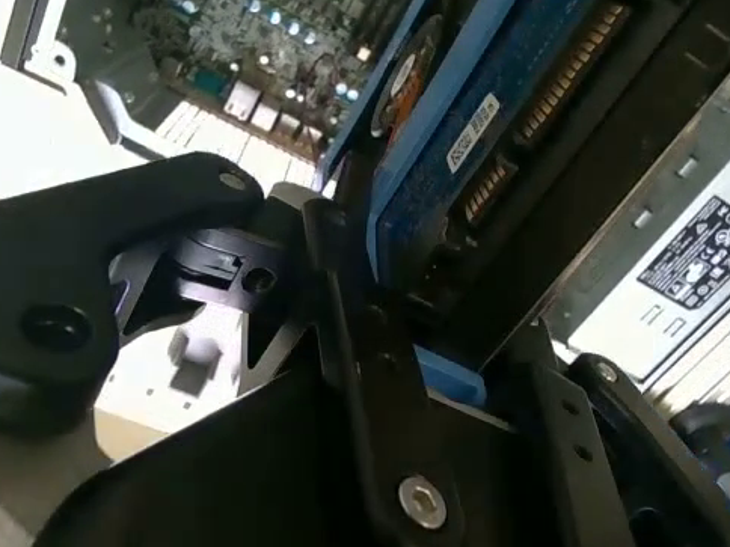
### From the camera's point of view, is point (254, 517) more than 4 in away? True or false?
False.

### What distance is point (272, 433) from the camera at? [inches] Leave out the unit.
3.1

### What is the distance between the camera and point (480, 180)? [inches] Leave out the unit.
4.0

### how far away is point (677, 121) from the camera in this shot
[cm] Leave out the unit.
8.7

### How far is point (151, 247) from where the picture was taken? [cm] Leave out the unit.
9.1

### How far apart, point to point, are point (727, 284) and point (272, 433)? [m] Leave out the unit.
0.356

